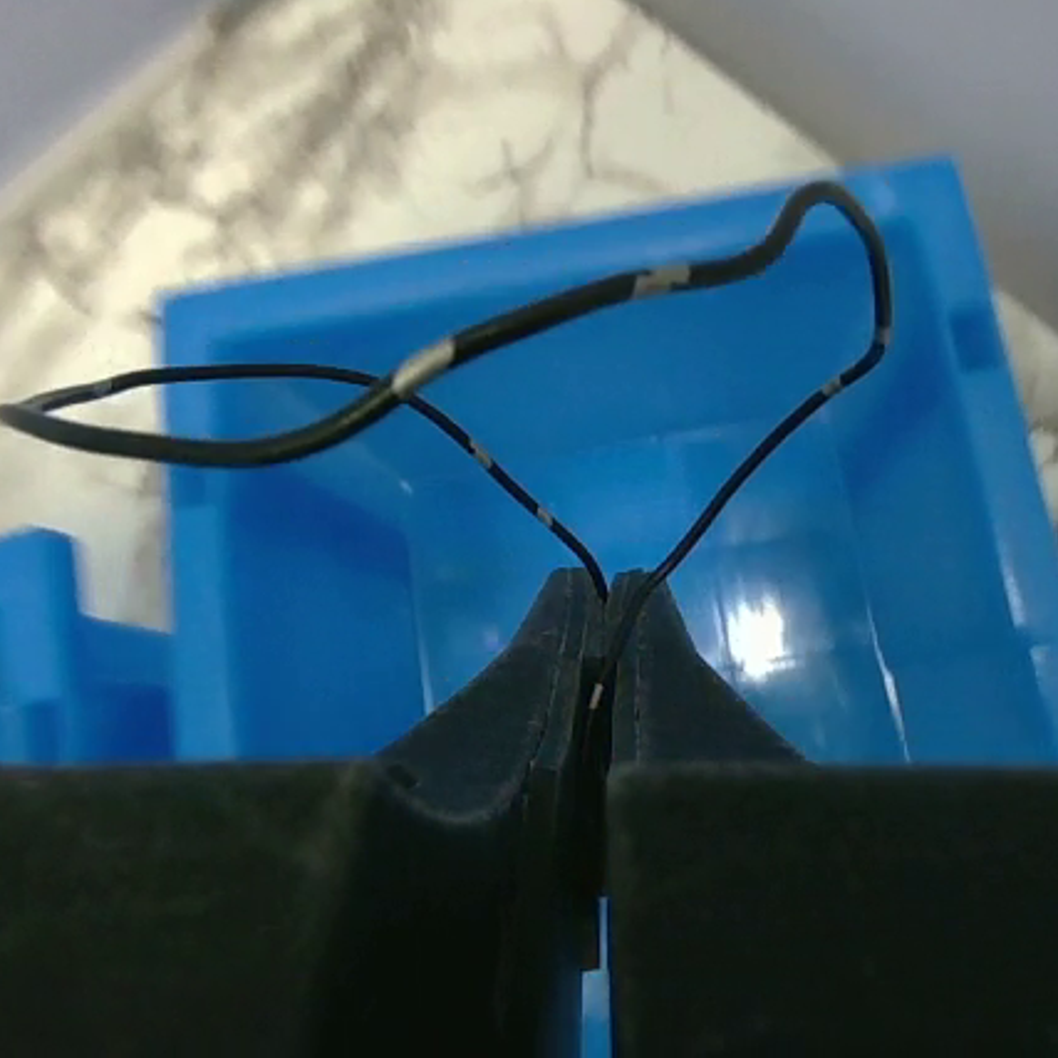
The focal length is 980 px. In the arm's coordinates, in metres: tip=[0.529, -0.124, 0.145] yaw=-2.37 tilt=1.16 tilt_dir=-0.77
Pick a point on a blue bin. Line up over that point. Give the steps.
Blue bin: at (875, 588)
Where the gripper would land: (670, 667)
Error right in the picture ≈ 0.056 m
Error up in the picture ≈ 0.019 m
Picture right, in the arm's axes = (cos(yaw), sin(yaw)) = (cos(-2.37), sin(-2.37)) = (-0.717, -0.697)
Picture up, in the arm's axes = (-sin(yaw), cos(yaw)) = (0.697, -0.717)
Move = error right × picture right + error up × picture up = 0.056 × (-0.717, -0.697) + 0.019 × (0.697, -0.717) = (-0.027, -0.053) m
New position = tip + move = (0.529, -0.124) + (-0.027, -0.053) = (0.502, -0.177) m
Distance to move = √((-0.027)² + (-0.053)²) = 0.059 m
Lined up before the move (within 0.02 m)? 0.059 ≥ 0.02, so no
